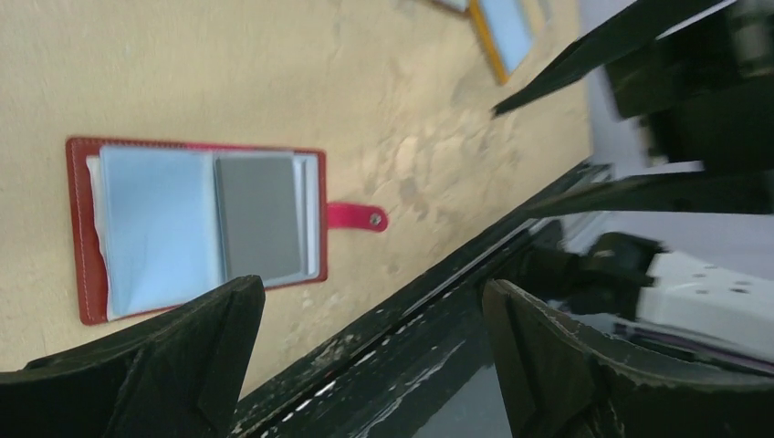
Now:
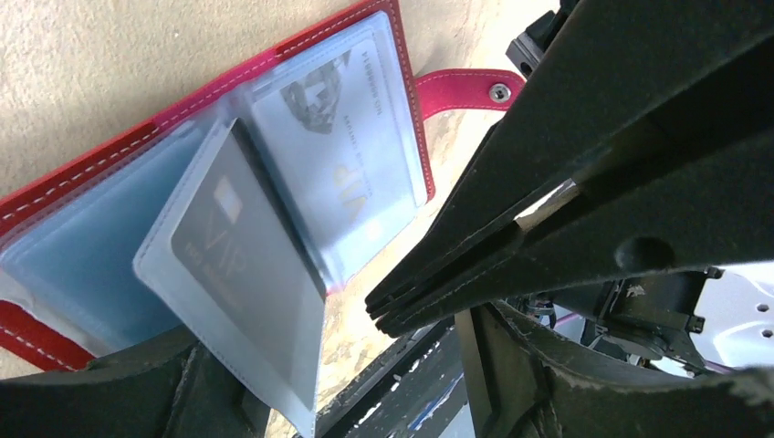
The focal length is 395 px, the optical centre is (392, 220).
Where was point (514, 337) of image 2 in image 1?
on the gripper
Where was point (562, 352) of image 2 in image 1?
on the gripper
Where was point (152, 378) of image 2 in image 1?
on the gripper
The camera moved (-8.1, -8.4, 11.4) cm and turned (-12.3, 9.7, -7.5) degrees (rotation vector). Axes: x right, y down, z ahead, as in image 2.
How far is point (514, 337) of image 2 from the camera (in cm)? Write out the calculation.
In image 1: it moves with the camera, so can't triangulate
Estimated depth ≈ 8.7 cm
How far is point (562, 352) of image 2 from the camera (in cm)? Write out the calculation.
In image 1: it moves with the camera, so can't triangulate
Estimated depth ≈ 7.8 cm
